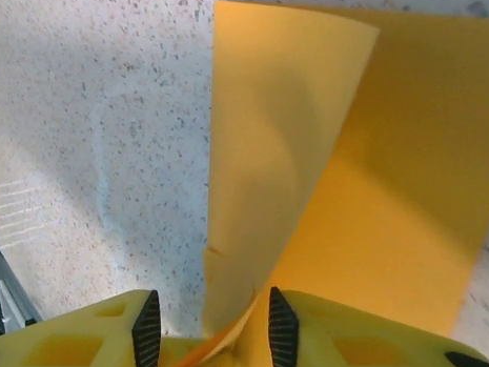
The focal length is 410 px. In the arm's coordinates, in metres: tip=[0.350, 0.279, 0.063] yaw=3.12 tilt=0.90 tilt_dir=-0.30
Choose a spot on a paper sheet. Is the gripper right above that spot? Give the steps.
Paper sheet: at (386, 241)
Spot straight below the gripper: (346, 243)
Error right in the picture: about 0.013 m
Error up in the picture: about 0.005 m
Picture right, in the arm's axes = (cos(yaw), sin(yaw)) = (cos(3.12), sin(3.12)) = (-1.000, 0.022)
Picture up, in the arm's axes = (-sin(yaw), cos(yaw)) = (-0.022, -1.000)
Move = error right * picture right + error up * picture up = 0.013 * (-1.000, 0.022) + 0.005 * (-0.022, -1.000) = (-0.013, -0.005) m
New position = tip + move = (0.350, 0.279) + (-0.013, -0.005) = (0.337, 0.274) m
Length of the move = sqrt((-0.013)^2 + (-0.005)^2) = 0.014 m
Lined up (within 0.02 m)? 0.014 < 0.02, so yes
